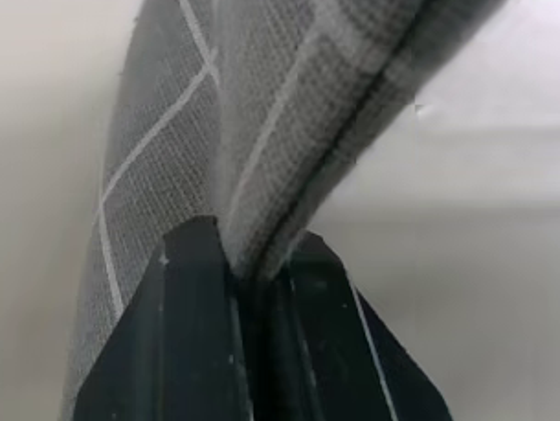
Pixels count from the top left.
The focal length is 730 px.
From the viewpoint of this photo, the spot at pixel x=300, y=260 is 7.2 centimeters away.
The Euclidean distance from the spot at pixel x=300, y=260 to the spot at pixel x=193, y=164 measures 3.8 centimeters.
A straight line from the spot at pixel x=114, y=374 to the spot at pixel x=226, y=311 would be 1.1 centimeters long.
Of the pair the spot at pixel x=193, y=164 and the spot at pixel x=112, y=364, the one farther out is the spot at pixel x=193, y=164.
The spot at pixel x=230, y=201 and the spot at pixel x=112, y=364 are 2.1 centimeters apart.
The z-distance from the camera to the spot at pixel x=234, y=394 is 6.1 centimeters.
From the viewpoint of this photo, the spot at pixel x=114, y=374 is 6.3 centimeters away.
